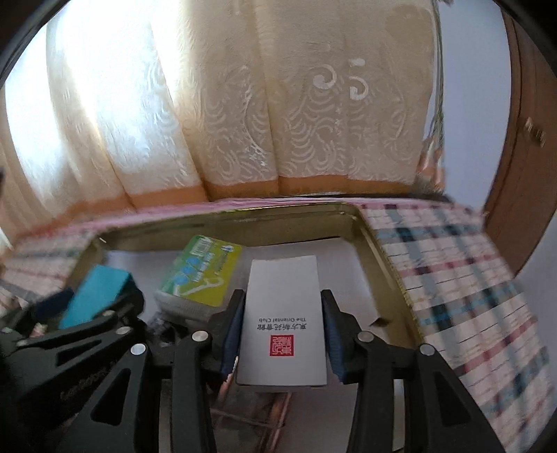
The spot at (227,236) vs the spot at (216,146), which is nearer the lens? The spot at (227,236)
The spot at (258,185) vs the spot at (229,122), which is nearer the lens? The spot at (229,122)
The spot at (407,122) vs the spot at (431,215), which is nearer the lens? The spot at (407,122)
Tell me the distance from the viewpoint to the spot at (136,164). 23.6 cm
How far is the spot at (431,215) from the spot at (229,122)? 29.0 cm
